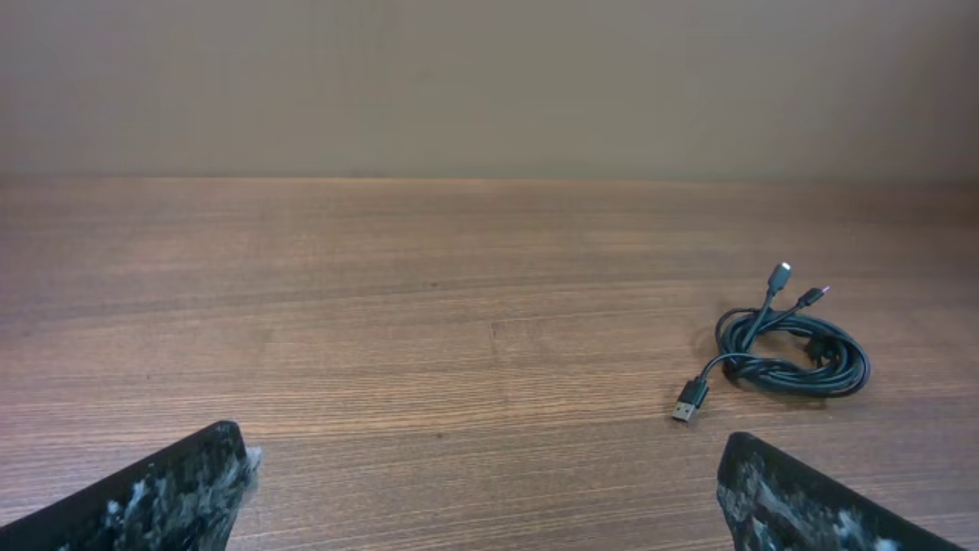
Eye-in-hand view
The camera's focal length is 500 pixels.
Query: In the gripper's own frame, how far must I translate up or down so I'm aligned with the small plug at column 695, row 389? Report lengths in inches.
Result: The gripper should go 5.4 in down.
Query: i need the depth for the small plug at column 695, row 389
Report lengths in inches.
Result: Roughly 12.8 in from the viewpoint.
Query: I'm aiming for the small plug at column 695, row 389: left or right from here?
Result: Right, no doubt.
